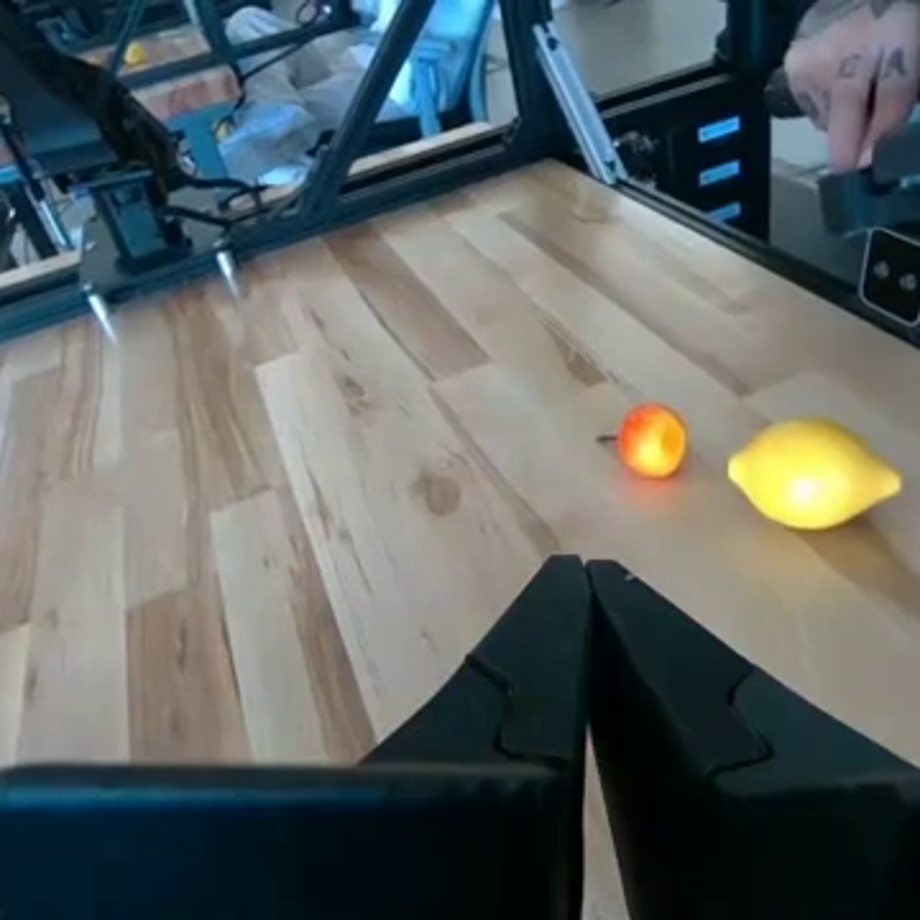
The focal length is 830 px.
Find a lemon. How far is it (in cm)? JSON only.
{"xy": [803, 471], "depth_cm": 31.8}
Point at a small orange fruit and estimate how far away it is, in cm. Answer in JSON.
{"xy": [650, 443], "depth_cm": 37.0}
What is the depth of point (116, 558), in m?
0.413
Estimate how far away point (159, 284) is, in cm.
69.2
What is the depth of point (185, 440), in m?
0.493
